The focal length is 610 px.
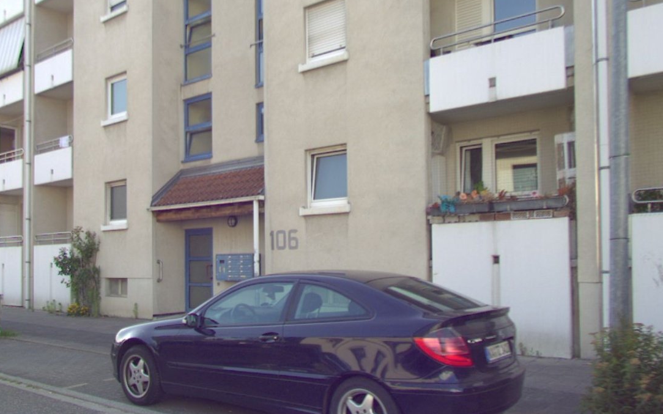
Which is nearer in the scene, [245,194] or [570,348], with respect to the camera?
[570,348]

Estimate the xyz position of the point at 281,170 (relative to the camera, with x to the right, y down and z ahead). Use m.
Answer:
(-1.03, -0.71, 12.31)

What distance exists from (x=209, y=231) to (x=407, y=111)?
6121 millimetres

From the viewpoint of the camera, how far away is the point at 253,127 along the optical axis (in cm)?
1414

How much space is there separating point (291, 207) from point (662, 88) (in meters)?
6.23

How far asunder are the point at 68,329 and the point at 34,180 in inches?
237

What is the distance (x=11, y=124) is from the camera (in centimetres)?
2058

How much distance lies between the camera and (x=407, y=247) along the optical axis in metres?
10.6

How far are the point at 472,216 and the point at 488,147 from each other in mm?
1950

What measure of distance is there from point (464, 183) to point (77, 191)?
10.5 m

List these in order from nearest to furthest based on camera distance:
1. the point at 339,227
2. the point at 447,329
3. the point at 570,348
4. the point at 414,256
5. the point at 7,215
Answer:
the point at 447,329 < the point at 570,348 < the point at 414,256 < the point at 339,227 < the point at 7,215

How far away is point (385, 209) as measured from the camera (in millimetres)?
10909

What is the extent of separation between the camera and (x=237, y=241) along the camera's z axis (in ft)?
46.5

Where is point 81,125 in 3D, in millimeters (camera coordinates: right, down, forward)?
(-6972, -2241, 16394)

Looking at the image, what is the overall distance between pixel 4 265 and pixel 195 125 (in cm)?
826

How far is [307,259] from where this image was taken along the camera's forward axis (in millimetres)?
11742

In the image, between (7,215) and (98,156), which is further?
(7,215)

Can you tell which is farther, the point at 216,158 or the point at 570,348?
the point at 216,158

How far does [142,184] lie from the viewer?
14.7 m

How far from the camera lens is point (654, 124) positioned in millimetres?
9940

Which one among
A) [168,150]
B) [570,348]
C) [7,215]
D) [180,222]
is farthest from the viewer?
[7,215]

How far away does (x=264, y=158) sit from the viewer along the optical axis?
12.5 metres

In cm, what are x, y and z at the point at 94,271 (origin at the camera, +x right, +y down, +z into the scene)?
(-630, 165, 1553)
